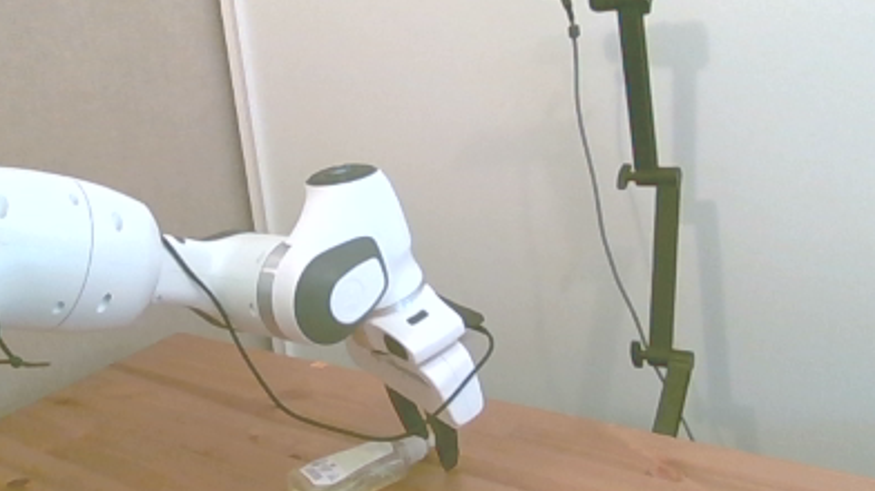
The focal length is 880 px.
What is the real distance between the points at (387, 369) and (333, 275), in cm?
20.7
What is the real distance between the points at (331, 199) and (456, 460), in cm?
32.9
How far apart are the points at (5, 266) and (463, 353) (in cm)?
44.0
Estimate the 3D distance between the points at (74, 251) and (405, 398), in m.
0.48
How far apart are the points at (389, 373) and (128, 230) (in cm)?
40.4
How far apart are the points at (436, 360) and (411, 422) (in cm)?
16.4
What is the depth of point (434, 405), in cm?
84.9
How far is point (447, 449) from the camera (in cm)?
90.9
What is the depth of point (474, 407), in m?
0.82
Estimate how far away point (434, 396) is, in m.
0.84
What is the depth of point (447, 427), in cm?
89.5
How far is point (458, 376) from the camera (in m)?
0.81
